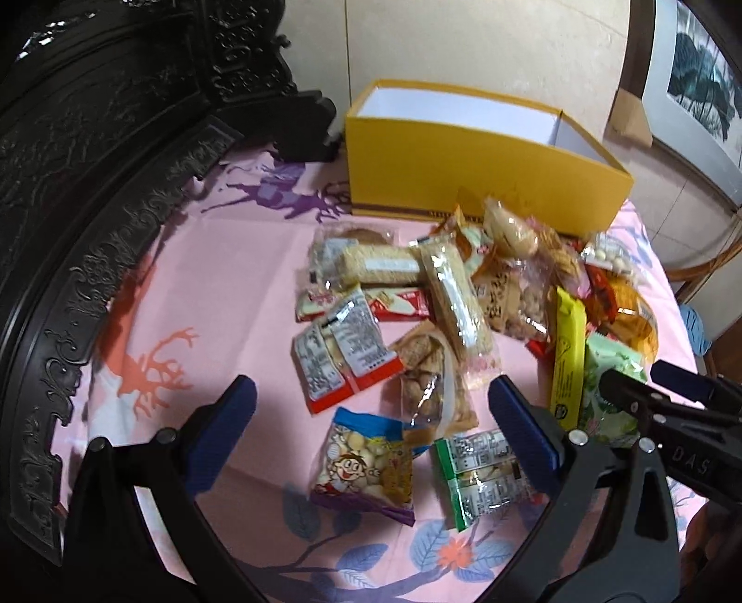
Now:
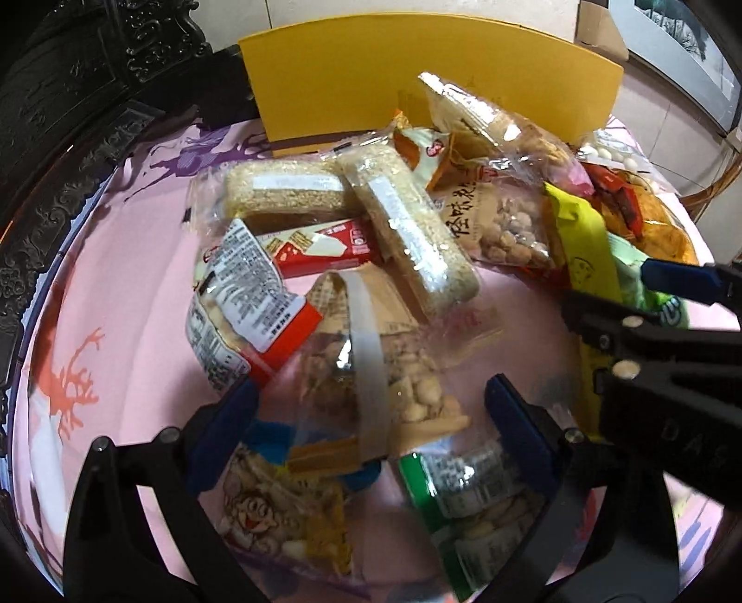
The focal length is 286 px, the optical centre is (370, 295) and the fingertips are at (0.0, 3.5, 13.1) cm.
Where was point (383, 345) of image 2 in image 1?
[453, 381]
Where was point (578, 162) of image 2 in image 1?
[583, 269]
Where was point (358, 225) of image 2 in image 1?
[423, 294]
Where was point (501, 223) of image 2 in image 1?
[521, 309]
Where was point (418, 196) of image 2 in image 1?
[468, 287]
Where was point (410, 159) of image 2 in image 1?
[465, 252]
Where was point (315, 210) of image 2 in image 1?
[397, 281]
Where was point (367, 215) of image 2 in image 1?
[428, 287]
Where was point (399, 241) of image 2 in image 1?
[453, 317]
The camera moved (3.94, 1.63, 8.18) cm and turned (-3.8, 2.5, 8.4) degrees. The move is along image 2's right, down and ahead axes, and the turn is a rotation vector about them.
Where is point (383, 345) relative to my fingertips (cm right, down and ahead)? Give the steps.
In image 1: (453, 381)
Lens distortion: too large to triangulate
Depth by eye: about 9.3 cm
Right of the camera = (x - centre x) * depth / focal length = (383 - 370) * 9.3 / 286 = 0.4 cm
Down from the camera = (y - centre y) * depth / focal length = (345 - 295) * 9.3 / 286 = 1.6 cm
From the fingertips = (right, down, depth) - fingertips = (0.4, 1.6, 9.3) - (0.0, 3.5, 13.1) = (0.4, -1.9, -3.8) cm
Between the fingers? no
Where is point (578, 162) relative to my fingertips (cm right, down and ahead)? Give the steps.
In image 1: (583, 269)
Lens distortion: too large to triangulate
Depth by eye: about 13.4 cm
Right of the camera: about 13.6 cm
Down from the camera: about -8.7 cm
From the fingertips = (right, down, depth) - fingertips = (13.6, -8.7, 13.4) - (0.0, 3.5, 13.1) = (13.6, -12.2, 0.3) cm
Between the fingers? no
